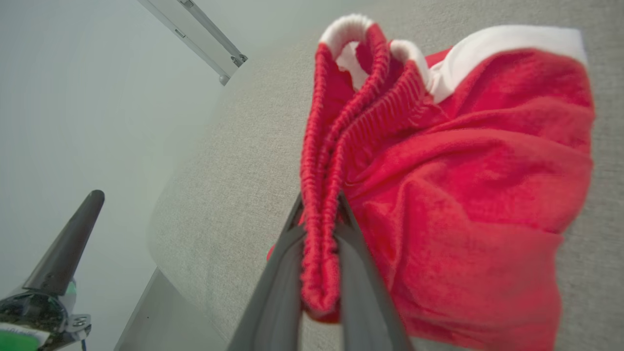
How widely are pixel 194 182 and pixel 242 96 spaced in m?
0.170

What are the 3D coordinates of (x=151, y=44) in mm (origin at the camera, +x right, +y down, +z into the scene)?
(-522, -429, 772)

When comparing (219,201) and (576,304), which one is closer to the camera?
(576,304)

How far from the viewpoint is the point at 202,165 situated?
388mm

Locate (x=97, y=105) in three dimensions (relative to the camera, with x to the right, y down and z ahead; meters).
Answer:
(-0.623, -0.201, 0.680)

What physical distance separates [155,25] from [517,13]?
3.190 ft

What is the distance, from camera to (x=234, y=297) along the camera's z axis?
22.8 centimetres

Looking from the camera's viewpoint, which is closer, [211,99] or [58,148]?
[58,148]

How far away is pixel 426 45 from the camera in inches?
8.80

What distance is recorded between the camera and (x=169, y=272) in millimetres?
320

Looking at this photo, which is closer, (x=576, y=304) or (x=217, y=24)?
(x=576, y=304)

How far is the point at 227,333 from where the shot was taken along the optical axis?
217 mm

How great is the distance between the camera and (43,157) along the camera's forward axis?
0.609m

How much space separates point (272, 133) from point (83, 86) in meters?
0.717

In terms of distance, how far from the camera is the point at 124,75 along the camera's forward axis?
719 mm

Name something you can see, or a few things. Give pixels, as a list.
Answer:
- waistband (319, 234)

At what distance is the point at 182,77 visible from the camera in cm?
84.5

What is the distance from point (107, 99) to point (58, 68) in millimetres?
129
